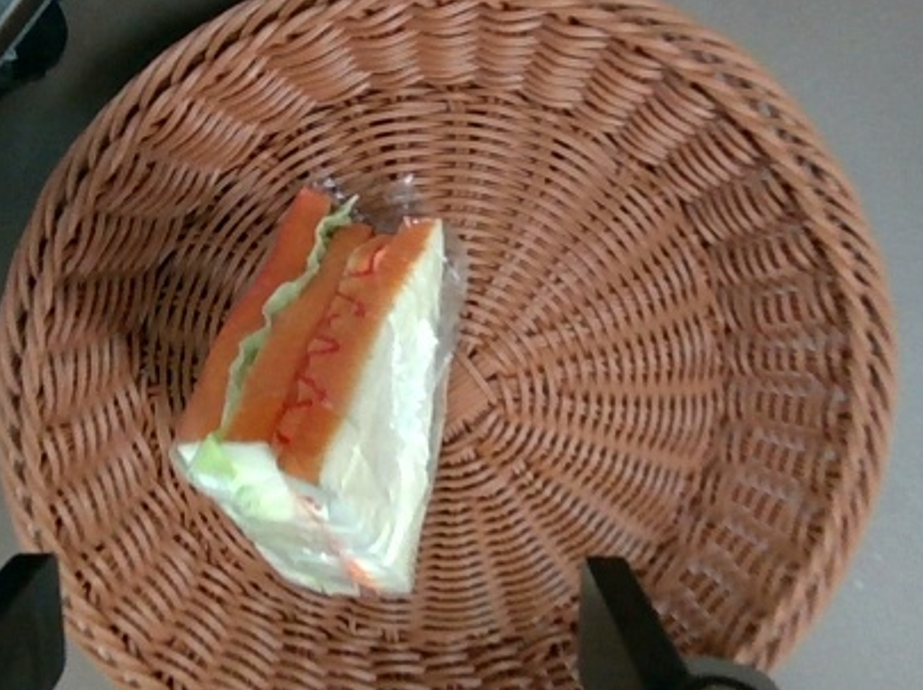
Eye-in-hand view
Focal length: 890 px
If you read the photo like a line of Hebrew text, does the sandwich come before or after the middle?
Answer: after
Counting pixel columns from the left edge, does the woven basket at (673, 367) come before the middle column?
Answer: no
